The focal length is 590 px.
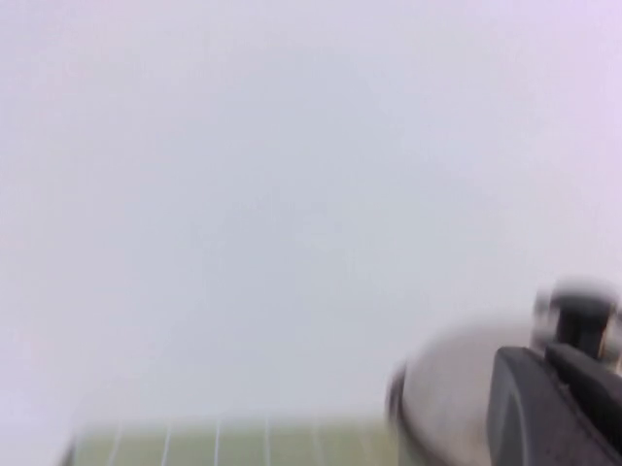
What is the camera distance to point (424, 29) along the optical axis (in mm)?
472

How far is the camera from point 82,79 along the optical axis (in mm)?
460

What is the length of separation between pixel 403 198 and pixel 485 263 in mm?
99

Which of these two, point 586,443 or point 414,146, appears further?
point 414,146

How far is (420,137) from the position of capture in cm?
49.5

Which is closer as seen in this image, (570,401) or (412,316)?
(570,401)

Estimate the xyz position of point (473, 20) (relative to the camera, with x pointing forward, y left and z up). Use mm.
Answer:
(473, -133, 176)

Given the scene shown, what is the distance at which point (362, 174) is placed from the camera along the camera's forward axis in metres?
0.499

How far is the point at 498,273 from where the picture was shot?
53.5cm

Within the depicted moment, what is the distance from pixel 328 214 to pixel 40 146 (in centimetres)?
24.0

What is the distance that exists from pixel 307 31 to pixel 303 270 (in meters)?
0.199

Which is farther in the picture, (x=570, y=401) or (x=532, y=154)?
(x=532, y=154)

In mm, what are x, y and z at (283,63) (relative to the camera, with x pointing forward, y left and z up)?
(469, 19, 142)

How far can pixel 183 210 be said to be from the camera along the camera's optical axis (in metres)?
0.495

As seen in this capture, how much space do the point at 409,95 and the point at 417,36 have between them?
0.046 metres

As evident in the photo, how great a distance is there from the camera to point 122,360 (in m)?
0.524

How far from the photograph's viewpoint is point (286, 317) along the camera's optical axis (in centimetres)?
52.7

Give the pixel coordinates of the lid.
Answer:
(452,388)
